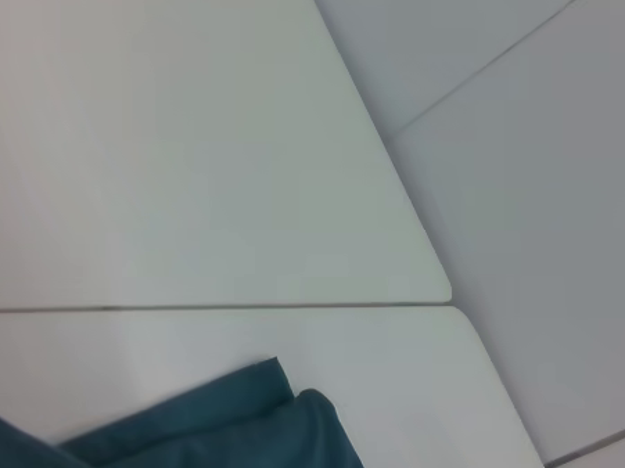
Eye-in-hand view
From this vantage point, how far off is pixel column 581, row 315 in cm? Tell me briefly.
Depth: 82.6 cm.
How far into the scene is pixel column 614, row 161, counting from the camera in cm? Answer in a sentence.
The camera is 81.1 cm from pixel column 614, row 161.
How far back from the lens is pixel column 146, row 51 in cm? Answer in a sentence.
That's 70.0 cm.
How big is the depth gap between pixel column 337, row 85 and pixel column 115, row 456 in cm? Answer in a sentence.
Pixel column 337, row 85 is 49.8 cm farther back.
